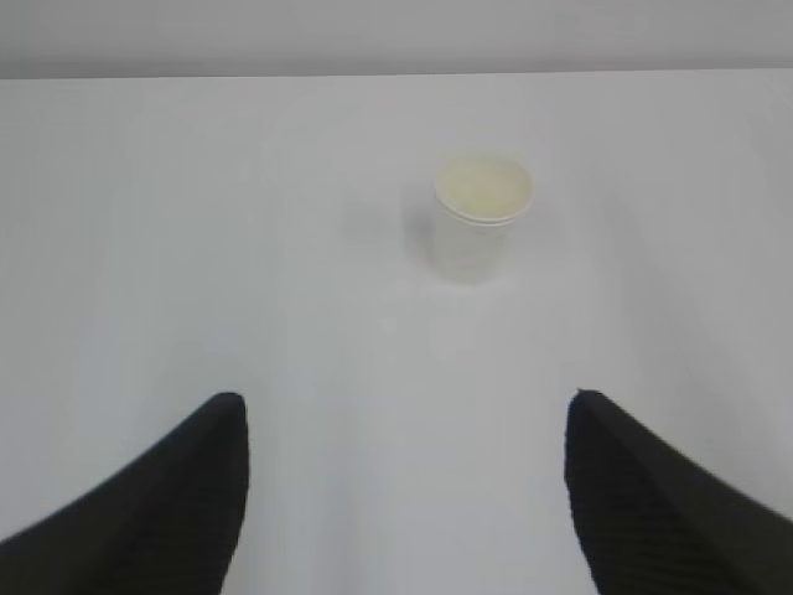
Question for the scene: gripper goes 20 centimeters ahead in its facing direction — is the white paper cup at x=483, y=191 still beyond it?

yes

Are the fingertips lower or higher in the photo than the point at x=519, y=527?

higher

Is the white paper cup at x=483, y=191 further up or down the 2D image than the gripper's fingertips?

up

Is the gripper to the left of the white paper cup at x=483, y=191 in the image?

yes

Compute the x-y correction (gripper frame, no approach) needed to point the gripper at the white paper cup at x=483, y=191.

right 6.2 centimeters, down 3.2 centimeters

